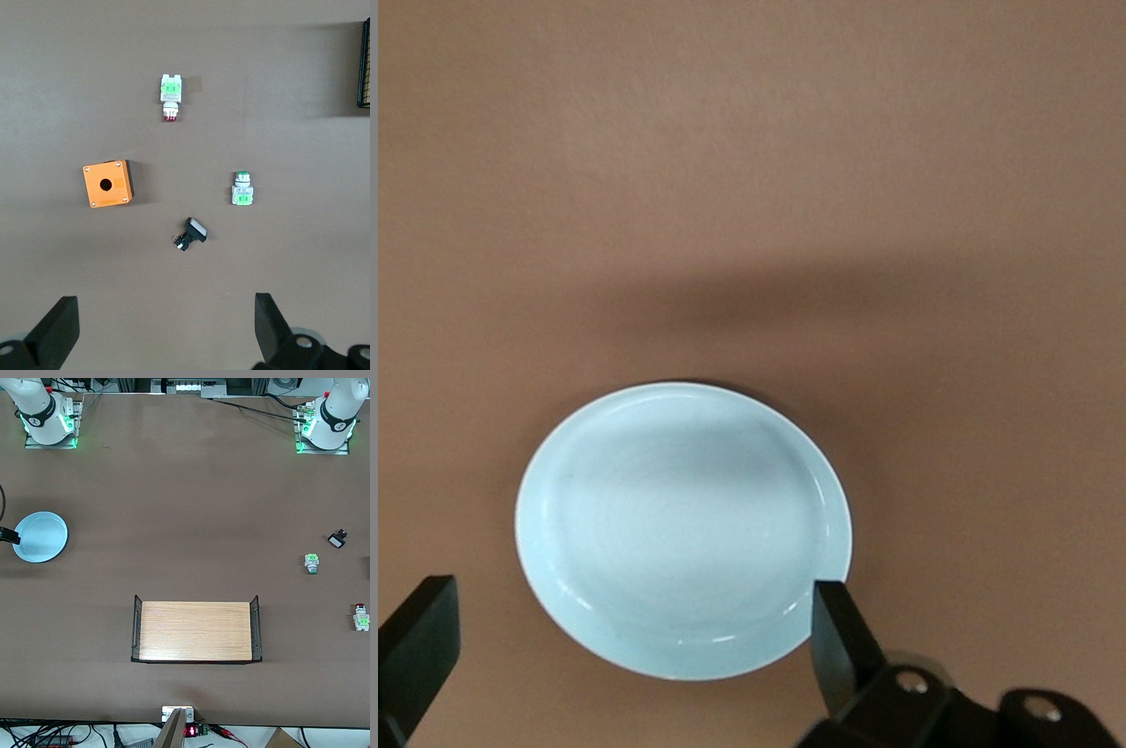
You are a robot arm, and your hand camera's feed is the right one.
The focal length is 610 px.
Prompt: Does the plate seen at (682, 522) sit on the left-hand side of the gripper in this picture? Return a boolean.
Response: false

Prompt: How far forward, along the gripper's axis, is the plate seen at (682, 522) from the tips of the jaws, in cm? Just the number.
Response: 17.6

